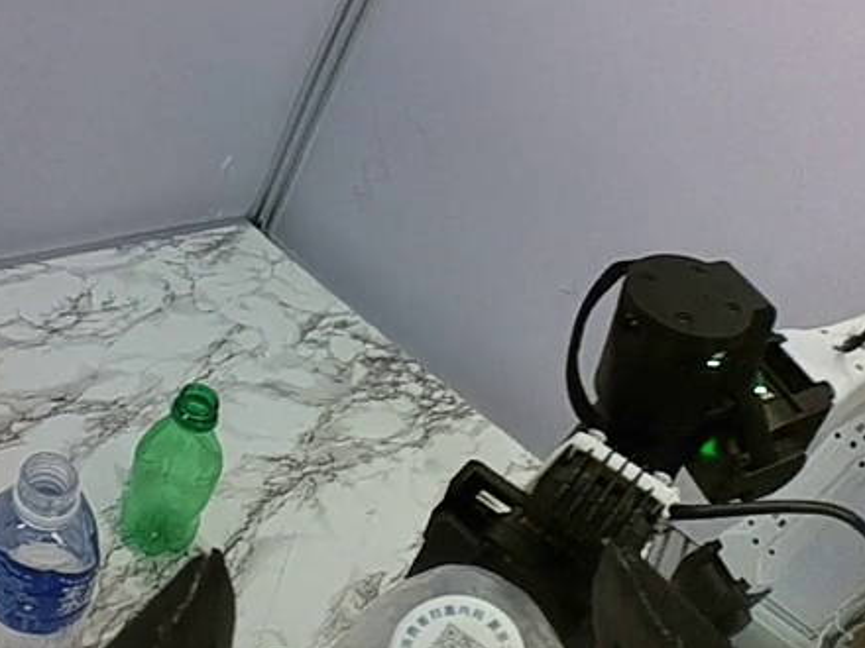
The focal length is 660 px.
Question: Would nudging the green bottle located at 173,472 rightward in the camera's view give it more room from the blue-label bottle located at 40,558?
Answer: yes

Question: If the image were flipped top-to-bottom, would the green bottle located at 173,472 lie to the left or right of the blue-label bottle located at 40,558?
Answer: right

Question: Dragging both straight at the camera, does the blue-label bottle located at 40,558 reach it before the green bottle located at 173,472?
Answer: yes

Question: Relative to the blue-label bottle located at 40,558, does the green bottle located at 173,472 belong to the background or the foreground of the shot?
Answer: the background

